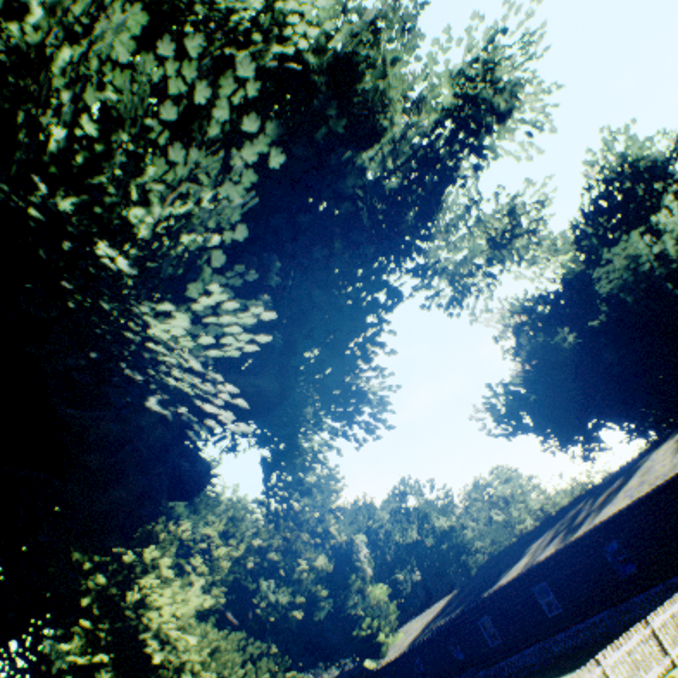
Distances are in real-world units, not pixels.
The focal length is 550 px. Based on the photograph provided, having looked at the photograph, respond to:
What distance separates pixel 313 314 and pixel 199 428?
9.37 m

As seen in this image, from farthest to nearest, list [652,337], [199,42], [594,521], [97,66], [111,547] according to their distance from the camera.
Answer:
[652,337]
[594,521]
[111,547]
[199,42]
[97,66]

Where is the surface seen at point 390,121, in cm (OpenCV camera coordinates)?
(253, -964, 2669)

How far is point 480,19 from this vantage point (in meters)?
22.5

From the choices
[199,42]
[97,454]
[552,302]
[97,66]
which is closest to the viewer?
[97,66]

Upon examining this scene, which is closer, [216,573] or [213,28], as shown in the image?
[213,28]

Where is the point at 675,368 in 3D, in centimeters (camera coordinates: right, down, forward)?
(2254, 194, 3453)

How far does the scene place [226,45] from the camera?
697 inches

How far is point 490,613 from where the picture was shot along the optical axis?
28.5m

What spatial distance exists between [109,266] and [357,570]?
44.1 m

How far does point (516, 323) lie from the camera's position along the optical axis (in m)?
43.8

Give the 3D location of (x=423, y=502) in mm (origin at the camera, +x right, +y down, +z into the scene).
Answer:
(9539, 18593, 59577)

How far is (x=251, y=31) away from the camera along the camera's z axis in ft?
58.5

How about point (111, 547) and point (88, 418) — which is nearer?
point (111, 547)

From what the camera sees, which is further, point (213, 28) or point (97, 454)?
point (213, 28)

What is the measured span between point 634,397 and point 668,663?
24.7 metres

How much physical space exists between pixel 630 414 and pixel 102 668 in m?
33.5

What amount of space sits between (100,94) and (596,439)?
40.9 metres

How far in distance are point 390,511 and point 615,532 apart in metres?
38.5

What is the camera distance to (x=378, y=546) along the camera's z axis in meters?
55.9

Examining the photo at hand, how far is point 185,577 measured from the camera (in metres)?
11.3

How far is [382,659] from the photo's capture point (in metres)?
42.6

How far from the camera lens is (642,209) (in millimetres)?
42170
